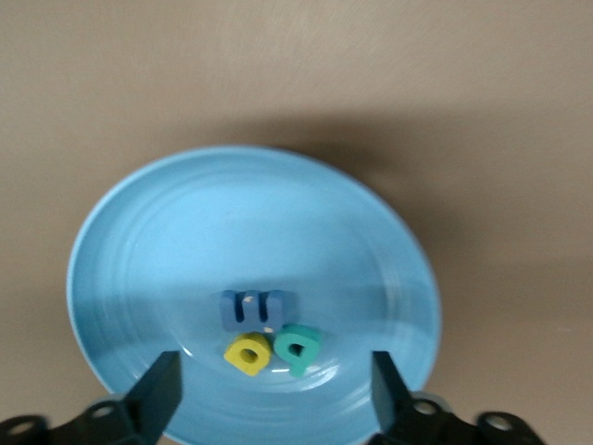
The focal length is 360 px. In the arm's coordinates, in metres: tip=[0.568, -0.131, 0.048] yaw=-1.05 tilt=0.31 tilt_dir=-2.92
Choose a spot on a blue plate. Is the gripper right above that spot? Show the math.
Blue plate: at (233, 213)
Where the gripper would land: (288, 305)
Gap right in the image ≈ -0.027 m
Gap up in the image ≈ 0.055 m
Image right, in the arm's axes = (cos(yaw), sin(yaw)) = (cos(-1.05), sin(-1.05)) = (0.498, -0.867)
Image up, in the arm's axes = (-sin(yaw), cos(yaw)) = (0.867, 0.498)
Move = gap right * image right + gap up * image up = -0.027 * (0.498, -0.867) + 0.055 * (0.867, 0.498) = (0.034, 0.051) m
New position = tip + move = (0.568, -0.131) + (0.034, 0.051) = (0.602, -0.080) m
Length of the move = sqrt(0.034^2 + 0.051^2) = 0.061 m
Lined up (within 0.02 m)? 0.061 >= 0.02, so no
